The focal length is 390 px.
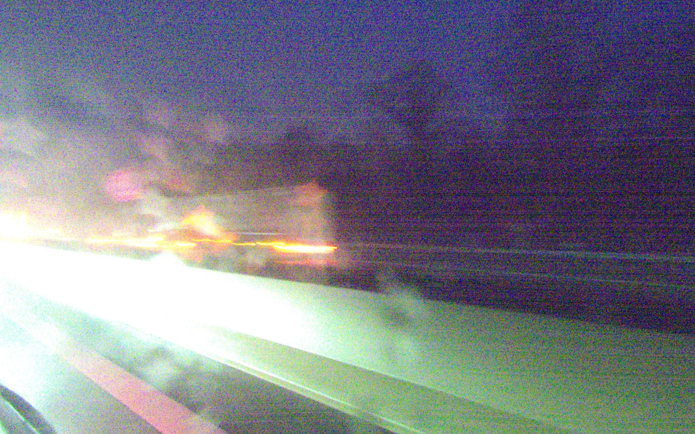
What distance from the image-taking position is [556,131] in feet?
143

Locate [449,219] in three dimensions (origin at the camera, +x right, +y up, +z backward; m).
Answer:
(10.13, -0.21, -39.34)

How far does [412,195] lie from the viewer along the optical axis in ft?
149

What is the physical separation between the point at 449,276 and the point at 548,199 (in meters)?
32.0

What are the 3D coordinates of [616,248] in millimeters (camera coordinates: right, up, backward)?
(18841, -2169, -27934)

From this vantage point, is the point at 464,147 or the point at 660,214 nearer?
the point at 660,214

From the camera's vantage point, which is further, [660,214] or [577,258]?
[660,214]

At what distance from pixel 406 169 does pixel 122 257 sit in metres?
49.8

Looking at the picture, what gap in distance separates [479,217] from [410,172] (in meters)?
10.7

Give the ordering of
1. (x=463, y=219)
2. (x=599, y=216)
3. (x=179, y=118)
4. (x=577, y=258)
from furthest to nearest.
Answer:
1. (x=463, y=219)
2. (x=599, y=216)
3. (x=577, y=258)
4. (x=179, y=118)

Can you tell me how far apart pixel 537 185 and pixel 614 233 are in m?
8.78

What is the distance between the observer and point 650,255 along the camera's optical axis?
2321 cm

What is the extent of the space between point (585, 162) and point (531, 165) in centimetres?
365

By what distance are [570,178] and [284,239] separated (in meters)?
21.5

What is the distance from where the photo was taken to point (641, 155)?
40199 mm

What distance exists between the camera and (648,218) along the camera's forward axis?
29403mm

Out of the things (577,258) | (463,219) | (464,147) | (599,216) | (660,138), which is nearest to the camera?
(577,258)

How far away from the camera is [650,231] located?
92.9 ft

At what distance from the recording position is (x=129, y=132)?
157cm

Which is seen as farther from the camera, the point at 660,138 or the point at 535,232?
the point at 535,232

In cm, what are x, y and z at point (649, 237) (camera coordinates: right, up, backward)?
(2107, -141, -2790)

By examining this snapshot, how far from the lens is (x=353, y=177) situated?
142 ft

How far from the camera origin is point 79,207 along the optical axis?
8.72 m
